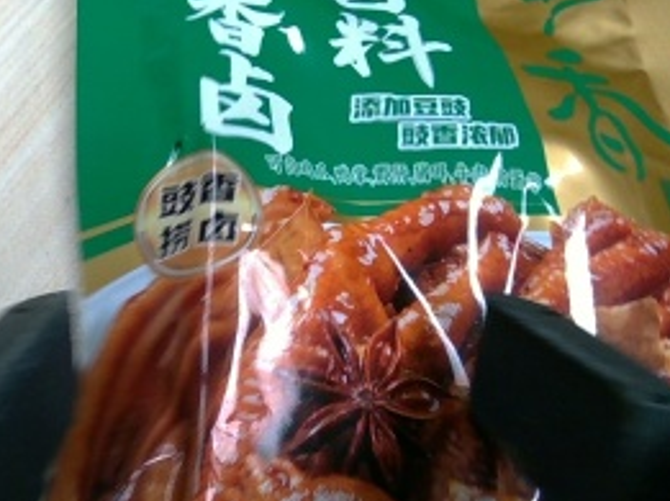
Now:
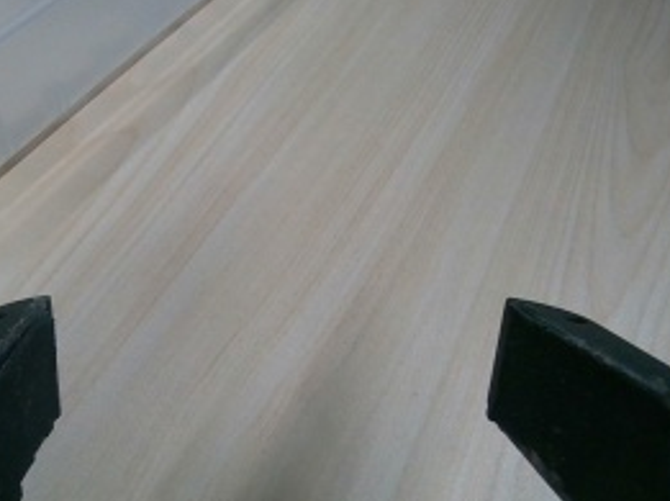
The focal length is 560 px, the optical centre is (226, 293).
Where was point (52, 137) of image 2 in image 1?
out of view
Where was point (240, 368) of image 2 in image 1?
out of view
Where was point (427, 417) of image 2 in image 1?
out of view
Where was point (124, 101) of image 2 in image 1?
out of view
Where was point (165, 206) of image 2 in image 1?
out of view
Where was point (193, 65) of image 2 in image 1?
out of view
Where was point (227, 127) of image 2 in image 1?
out of view
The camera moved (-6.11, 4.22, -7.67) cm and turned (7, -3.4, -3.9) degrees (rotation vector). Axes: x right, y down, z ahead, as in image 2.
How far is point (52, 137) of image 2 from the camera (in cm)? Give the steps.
Match in image 1: out of view, so can't triangulate
Estimated depth ≈ 19.8 cm
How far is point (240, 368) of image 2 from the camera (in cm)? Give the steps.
Match in image 1: out of view, so can't triangulate
Estimated depth ≈ 15.7 cm
